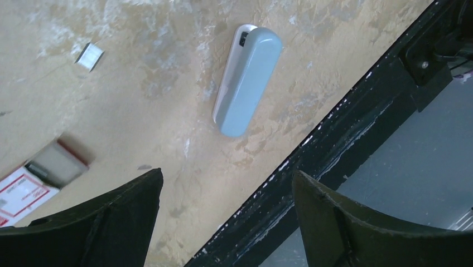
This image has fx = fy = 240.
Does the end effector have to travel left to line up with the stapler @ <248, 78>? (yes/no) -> no
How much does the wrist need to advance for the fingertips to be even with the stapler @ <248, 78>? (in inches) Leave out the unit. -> 3.7
